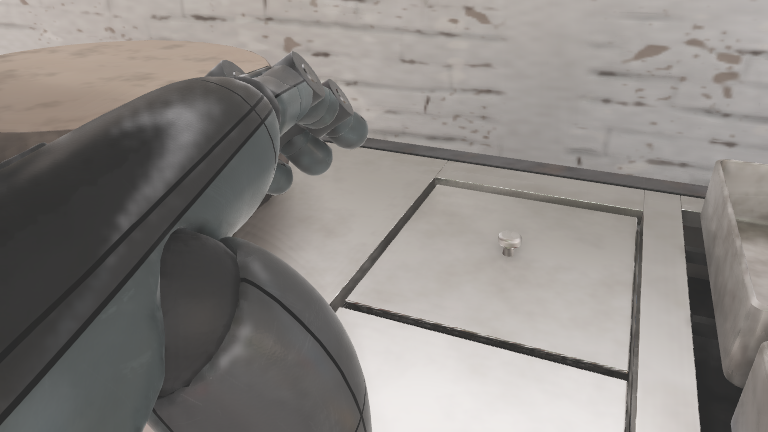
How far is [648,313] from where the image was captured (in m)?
0.488

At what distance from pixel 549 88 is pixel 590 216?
35.16 inches

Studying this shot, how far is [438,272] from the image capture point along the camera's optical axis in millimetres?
557

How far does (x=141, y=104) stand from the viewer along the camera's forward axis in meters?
0.108

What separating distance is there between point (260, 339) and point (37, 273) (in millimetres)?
32

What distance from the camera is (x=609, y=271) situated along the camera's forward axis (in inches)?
21.94

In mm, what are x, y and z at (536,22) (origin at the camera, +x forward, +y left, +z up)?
(1408, -374, 474)

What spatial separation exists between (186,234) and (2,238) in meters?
0.027

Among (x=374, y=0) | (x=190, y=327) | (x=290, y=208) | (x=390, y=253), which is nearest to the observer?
(x=190, y=327)

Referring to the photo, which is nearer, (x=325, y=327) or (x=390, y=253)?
(x=325, y=327)

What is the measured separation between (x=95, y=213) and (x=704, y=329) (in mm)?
505

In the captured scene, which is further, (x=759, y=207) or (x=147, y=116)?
(x=759, y=207)

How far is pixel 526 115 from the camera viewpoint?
1518mm

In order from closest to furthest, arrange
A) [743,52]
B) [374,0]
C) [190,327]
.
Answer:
1. [190,327]
2. [743,52]
3. [374,0]

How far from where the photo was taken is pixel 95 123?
3.93 inches

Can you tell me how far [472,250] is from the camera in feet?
1.945

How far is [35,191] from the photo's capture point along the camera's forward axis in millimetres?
76

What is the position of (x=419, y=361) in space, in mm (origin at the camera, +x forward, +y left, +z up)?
(447, -28, -113)

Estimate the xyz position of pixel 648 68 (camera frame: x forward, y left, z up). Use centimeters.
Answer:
(137.4, -63.3, 35.3)

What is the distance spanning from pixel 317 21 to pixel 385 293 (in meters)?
1.243

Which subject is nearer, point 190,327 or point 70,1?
point 190,327

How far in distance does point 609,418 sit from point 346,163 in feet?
1.593

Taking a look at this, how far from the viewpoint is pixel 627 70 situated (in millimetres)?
1391
